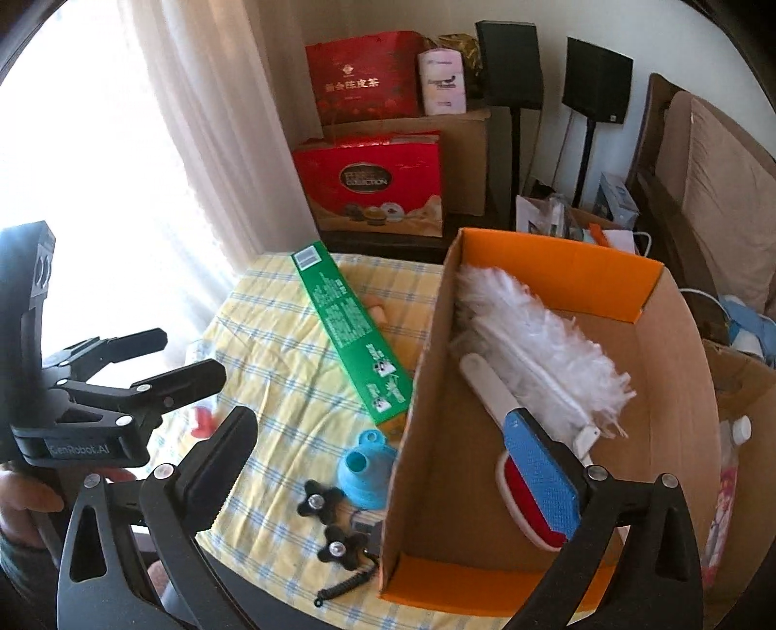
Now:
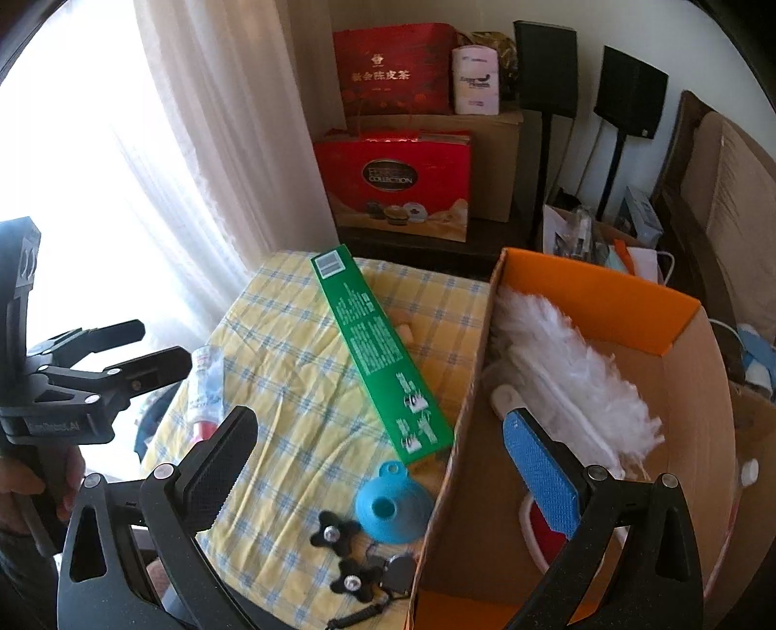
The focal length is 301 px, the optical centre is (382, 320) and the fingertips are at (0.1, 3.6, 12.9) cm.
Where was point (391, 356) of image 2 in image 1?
[361, 329]
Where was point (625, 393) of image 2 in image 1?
[589, 351]
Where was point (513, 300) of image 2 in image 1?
[472, 274]
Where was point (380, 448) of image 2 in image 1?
[359, 419]
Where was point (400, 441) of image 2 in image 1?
[371, 403]
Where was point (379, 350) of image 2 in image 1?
[350, 326]
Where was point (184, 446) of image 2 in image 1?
[180, 436]
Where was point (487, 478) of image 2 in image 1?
[460, 440]
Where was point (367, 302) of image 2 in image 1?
[340, 286]
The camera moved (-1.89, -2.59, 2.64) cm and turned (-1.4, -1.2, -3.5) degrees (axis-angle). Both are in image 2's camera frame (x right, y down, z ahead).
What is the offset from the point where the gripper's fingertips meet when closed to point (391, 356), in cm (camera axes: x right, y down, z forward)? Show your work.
In image 1: (361, 329)
Lens distortion: small
With the camera's turn undone = (361, 329) rotated by (1.4, 1.2, 3.5) degrees = (367, 321)
Disparity in y = 321 - 356 = -35 px
Pixels from centre = 321 - 320 = 1 px
Depth = (focal length * move down - pixels from centre * move ahead) / disparity = (301 * (-2.59) - 1 * 2.64) / (-35) = (-779.59 - 2.64) / (-35) = -782.23 / (-35) = 22.3 cm
Right of the camera = (x - centre x) * depth / focal length = (391 - 382) * 22.3 / 301 = 0.7 cm
Down from the camera = (y - centre y) * depth / focal length = (356 - 320) * 22.3 / 301 = 2.7 cm
From the fingertips = (right, down, depth) - fingertips = (0.7, 2.7, 22.3) - (0.1, 3.6, 12.9) = (0.6, -0.9, 9.4) cm
Between the fingers? no
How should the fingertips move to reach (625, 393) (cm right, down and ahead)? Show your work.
In image 1: (589, 351)
Lens distortion: too large to triangulate
Depth by eye ≈ 17.0 cm
Right of the camera ≈ 18.8 cm
Down from the camera ≈ 5.6 cm
From the fingertips = (right, down, depth) - fingertips = (18.8, 5.6, 17.0) - (0.1, 3.6, 12.9) = (18.7, 2.0, 4.1) cm
Between the fingers? no
